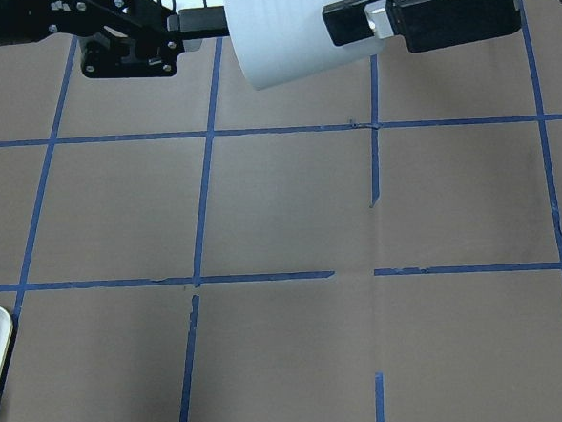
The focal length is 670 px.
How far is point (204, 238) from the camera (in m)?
0.919
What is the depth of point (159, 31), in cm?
40.8
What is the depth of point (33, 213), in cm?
95.0
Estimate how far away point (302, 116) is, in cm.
99.4
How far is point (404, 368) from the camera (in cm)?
83.0
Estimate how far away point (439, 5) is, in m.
0.324
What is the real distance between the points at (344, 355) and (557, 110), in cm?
48.2
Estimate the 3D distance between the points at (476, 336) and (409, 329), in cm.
8.4
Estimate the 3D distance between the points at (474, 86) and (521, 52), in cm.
10.3
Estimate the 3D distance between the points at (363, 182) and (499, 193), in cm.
19.1
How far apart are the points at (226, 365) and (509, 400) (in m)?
0.353
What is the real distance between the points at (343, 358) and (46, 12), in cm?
53.8
